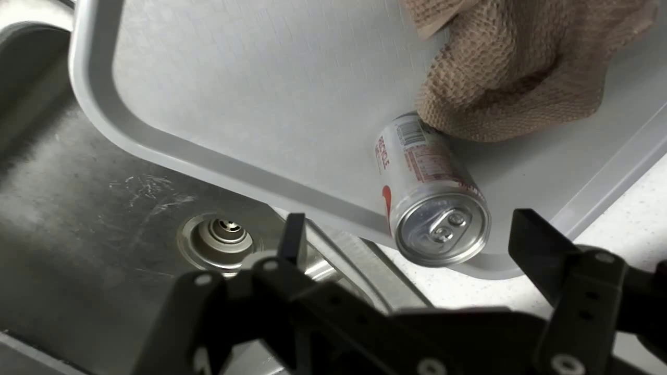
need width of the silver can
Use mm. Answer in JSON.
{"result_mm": 51}
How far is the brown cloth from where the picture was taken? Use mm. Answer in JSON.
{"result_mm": 226}
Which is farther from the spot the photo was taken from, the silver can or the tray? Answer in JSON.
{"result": "tray"}
